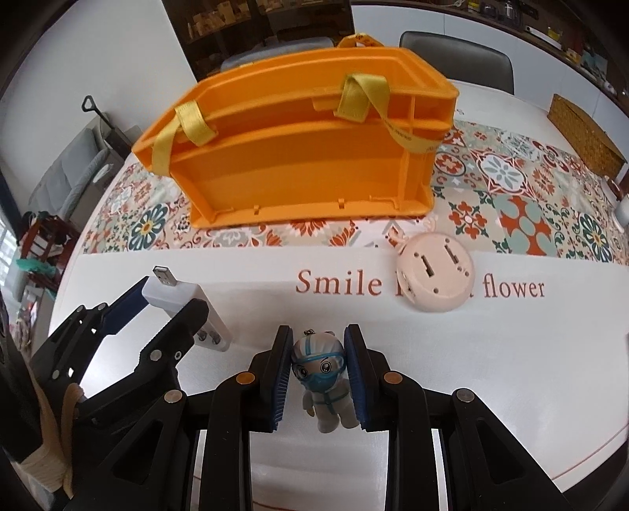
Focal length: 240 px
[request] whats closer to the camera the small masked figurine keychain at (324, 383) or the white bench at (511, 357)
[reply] The small masked figurine keychain.
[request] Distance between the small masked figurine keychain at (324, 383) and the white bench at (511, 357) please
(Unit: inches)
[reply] 7.5 inches
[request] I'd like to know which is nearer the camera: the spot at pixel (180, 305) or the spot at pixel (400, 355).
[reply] Pretty sure it's the spot at pixel (180, 305).
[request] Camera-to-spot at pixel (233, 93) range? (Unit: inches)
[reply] 10.3 inches.
